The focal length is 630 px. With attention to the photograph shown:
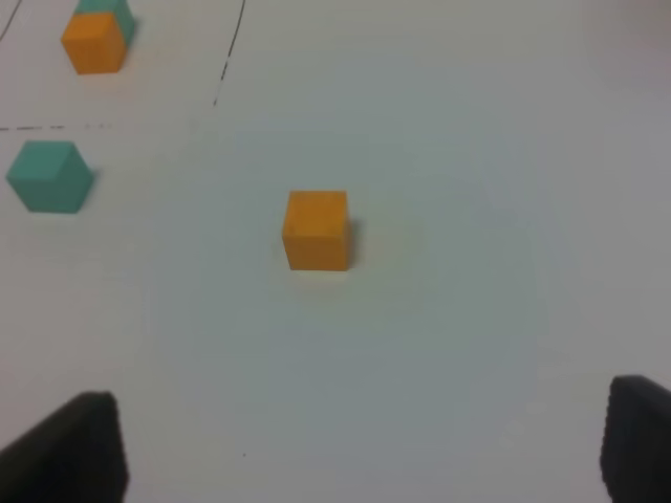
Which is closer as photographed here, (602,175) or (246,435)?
(246,435)

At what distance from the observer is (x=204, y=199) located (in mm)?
494

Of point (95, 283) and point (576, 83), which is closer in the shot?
point (95, 283)

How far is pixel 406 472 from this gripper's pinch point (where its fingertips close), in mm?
247

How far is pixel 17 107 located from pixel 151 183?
0.607 feet

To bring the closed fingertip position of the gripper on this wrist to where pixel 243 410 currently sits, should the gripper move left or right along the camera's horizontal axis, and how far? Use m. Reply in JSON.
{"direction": "left", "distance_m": 0.058}

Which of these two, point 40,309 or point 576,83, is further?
point 576,83

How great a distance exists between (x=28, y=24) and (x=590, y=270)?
0.617 m

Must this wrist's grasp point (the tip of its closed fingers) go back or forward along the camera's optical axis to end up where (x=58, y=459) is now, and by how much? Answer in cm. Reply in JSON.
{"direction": "back", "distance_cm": 2.4}

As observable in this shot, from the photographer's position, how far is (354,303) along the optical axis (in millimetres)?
420

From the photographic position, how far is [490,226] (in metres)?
0.452

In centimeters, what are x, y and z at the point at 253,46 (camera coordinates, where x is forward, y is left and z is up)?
(62.0, 7.8, 20.4)

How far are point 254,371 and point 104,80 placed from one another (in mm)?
360

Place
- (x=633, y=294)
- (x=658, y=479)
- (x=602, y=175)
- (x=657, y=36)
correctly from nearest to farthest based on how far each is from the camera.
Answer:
(x=658, y=479)
(x=633, y=294)
(x=602, y=175)
(x=657, y=36)

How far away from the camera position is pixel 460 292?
41.8 cm

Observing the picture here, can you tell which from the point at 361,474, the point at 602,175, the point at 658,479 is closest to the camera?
the point at 658,479

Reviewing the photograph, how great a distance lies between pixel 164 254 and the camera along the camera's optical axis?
46.2 centimetres

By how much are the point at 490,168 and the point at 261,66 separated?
244mm

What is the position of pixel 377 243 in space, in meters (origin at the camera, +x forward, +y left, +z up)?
(0.451, -0.032, 0.009)

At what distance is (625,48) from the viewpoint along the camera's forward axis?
0.565 meters

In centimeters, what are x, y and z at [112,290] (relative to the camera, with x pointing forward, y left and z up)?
(44.5, 15.4, -2.5)

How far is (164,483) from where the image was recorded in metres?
0.355

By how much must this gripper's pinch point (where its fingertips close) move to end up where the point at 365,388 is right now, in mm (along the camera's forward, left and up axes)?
(261, -15, -49)

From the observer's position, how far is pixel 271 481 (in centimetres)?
35.1

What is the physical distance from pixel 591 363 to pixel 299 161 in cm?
26.5

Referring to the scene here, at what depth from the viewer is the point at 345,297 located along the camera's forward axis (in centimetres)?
42.5

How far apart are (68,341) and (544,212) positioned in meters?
0.340
